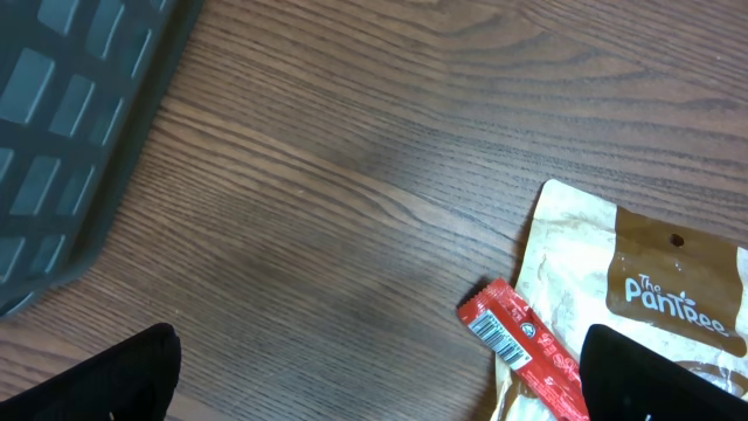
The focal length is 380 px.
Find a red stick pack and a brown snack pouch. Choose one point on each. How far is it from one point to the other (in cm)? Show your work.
Red stick pack: pixel (497, 315), depth: about 20.6 cm
Brown snack pouch: pixel (624, 270), depth: about 20.1 cm
Offset across the image: about 7.1 cm
Depth offset = 20.6 - 20.1 = 0.5 cm
Distance = sqrt(offset across the image^2 + depth offset^2) = sqrt(7.1^2 + 0.5^2) = 7.1 cm
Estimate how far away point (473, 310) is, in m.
0.211
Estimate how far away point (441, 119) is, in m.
0.226
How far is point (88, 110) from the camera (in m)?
0.162
